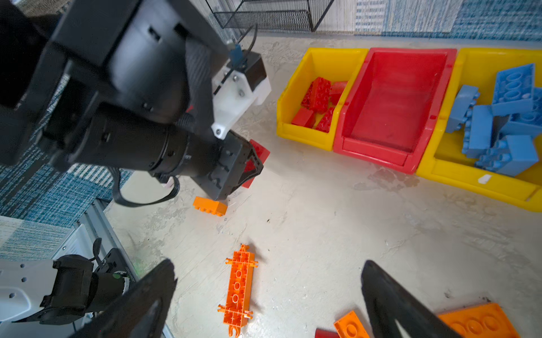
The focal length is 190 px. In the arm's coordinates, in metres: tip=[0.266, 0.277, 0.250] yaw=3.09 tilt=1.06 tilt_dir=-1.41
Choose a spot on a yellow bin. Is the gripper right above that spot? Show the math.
Yellow bin: pixel (332, 64)
Where the gripper would land: (325, 289)
Offset right in the picture ≈ 0.078 m
Offset up in the picture ≈ 0.373 m
Picture right, in the arm's axes = (cos(yaw), sin(yaw)) = (cos(3.09), sin(3.09)) = (-0.999, 0.052)
Picture up, in the arm's axes = (-sin(yaw), cos(yaw)) = (-0.052, -0.999)
Move = offset right × picture right + offset up × picture up = 0.078 × (-0.999, 0.052) + 0.373 × (-0.052, -0.999) = (-0.097, -0.369) m
Goal = tip + move = (0.266, 0.277) + (-0.097, -0.369) = (0.169, -0.092) m
Distance to move = √((-0.097)² + (-0.369)²) = 0.382 m
Lined up (within 0.02 m)? 0.382 ≥ 0.02, so no
